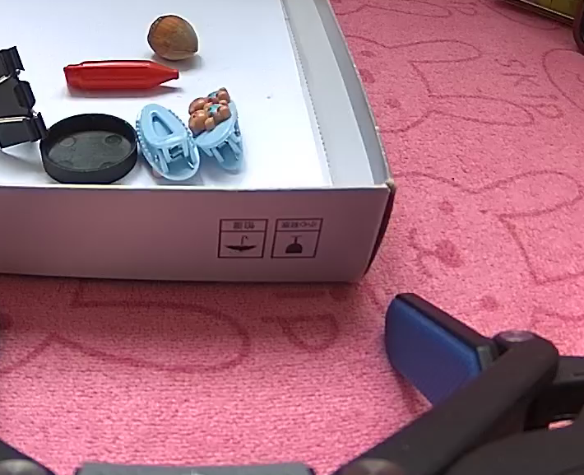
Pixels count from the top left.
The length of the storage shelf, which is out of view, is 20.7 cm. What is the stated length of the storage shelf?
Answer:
The stated length of the storage shelf is 20.7 cm.
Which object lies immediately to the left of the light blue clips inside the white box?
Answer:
The round black lid-like object.
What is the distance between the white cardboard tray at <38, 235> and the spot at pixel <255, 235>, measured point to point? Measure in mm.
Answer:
56 mm
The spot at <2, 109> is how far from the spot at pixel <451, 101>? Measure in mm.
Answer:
183 mm
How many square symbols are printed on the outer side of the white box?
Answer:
There are two square symbols printed on the side of the box.
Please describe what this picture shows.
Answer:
The picture shows a shallow white box holding several small objects, including a red item, a brown nut and light blue clips, on a pink patterned fabric surface, with parts of a dark gripper in the foreground.
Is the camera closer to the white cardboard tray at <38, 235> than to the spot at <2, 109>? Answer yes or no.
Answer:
Yes
